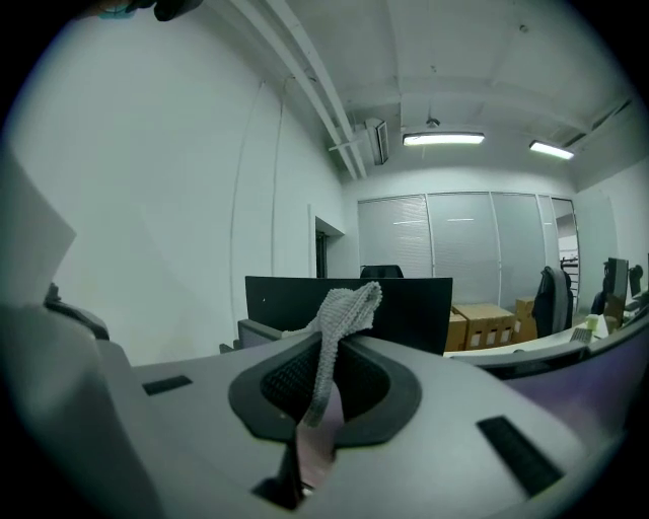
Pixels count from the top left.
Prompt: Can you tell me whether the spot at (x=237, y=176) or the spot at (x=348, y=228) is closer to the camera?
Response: the spot at (x=237, y=176)

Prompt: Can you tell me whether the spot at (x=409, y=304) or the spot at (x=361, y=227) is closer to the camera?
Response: the spot at (x=409, y=304)

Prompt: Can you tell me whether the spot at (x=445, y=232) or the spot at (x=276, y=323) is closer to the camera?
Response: the spot at (x=276, y=323)

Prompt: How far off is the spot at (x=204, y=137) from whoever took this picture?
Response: about 0.525 m

